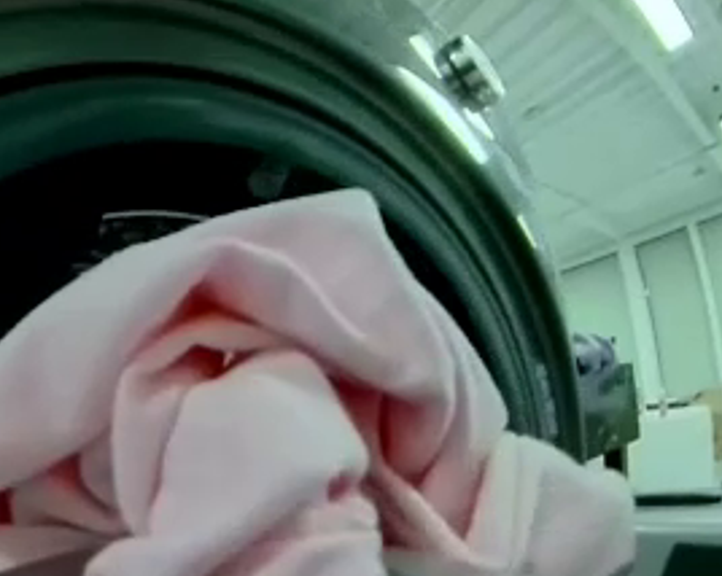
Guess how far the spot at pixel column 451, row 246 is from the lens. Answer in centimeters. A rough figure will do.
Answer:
23 cm.
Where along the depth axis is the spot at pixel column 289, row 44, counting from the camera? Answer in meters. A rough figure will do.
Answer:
0.18 m.
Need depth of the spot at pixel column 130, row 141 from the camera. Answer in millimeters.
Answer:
120 mm.
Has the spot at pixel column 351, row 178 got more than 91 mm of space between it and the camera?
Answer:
Yes.
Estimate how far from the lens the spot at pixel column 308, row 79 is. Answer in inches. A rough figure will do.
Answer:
7 in.
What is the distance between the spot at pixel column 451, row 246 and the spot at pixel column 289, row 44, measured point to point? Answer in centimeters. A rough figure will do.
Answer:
13 cm.
